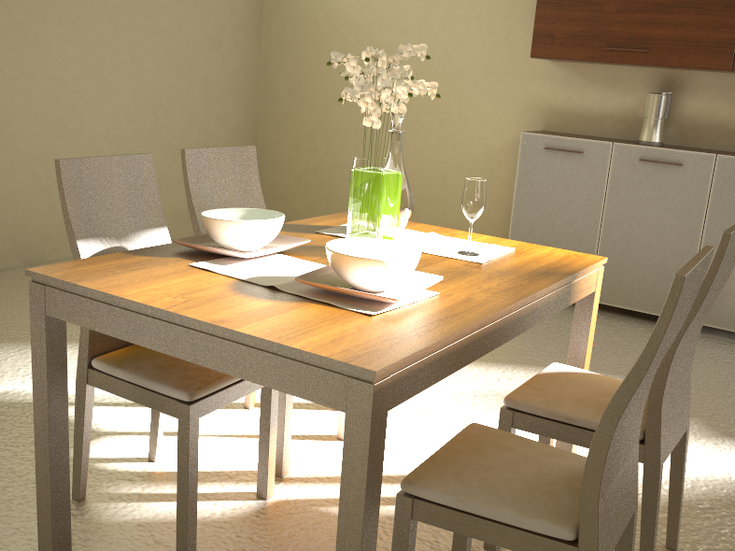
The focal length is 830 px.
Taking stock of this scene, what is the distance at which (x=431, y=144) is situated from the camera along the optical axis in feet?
19.1

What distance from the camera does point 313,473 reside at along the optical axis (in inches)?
109

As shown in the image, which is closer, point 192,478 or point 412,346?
point 412,346

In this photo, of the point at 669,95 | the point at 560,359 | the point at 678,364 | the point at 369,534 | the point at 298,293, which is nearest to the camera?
the point at 369,534

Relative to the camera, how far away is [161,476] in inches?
105

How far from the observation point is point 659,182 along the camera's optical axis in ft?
15.4

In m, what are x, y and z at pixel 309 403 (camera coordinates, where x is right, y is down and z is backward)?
(-0.23, 0.52, -3.33)

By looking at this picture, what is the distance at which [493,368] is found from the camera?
3891 millimetres

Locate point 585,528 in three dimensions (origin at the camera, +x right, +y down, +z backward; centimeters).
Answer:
(43, 49, -160)

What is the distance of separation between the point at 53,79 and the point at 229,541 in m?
3.59

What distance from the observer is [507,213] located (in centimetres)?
561

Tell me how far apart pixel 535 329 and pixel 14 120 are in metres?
3.20

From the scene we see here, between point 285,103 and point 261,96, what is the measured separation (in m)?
0.25

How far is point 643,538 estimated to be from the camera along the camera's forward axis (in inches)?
84.7

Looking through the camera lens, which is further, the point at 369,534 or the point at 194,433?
the point at 194,433

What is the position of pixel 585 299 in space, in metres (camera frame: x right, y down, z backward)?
(0.71, 0.08, -2.66)

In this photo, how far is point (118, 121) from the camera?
17.9ft

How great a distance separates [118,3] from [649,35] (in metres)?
3.23

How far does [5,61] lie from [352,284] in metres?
3.60

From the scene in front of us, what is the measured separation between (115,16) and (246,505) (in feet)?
12.5

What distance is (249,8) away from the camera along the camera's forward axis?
20.7ft

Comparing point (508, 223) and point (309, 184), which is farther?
point (309, 184)

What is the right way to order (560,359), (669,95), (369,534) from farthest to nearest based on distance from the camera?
(669,95) → (560,359) → (369,534)
